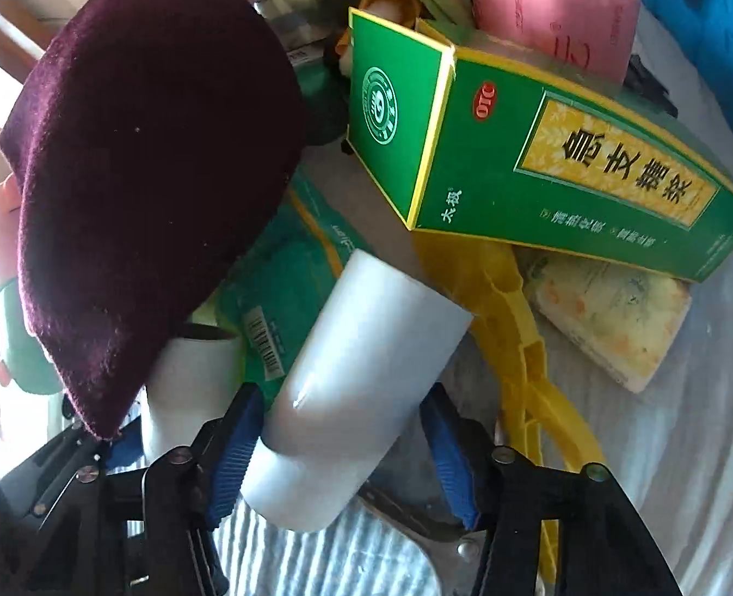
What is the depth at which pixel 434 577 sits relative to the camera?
0.112 meters

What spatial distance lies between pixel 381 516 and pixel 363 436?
6.4 cm

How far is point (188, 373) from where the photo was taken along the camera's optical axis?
0.109 meters

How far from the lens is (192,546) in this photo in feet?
0.145

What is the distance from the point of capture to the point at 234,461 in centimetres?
7.9

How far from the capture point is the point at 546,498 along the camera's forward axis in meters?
0.061

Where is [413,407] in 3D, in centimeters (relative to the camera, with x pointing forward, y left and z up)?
(10.1, -1.5, -3.4)

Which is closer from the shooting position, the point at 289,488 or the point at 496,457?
the point at 496,457

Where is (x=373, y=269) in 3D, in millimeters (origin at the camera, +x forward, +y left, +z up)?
(90, -2, 8)

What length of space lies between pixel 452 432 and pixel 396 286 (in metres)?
0.043

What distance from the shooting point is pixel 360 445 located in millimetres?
99

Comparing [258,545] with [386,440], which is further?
[258,545]

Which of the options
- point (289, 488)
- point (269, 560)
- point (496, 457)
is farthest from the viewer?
point (269, 560)

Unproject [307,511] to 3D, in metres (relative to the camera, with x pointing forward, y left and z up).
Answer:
(0.100, 0.020, -0.076)

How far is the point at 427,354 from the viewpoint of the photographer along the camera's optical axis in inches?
3.64

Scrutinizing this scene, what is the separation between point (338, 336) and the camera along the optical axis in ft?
0.303

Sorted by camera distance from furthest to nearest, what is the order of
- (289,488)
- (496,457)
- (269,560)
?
(269,560) > (289,488) > (496,457)

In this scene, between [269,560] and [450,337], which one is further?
[269,560]

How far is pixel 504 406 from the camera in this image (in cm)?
12.4

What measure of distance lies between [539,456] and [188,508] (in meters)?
0.123

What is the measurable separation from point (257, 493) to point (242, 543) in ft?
0.314

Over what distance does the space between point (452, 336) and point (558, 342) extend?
0.217 ft
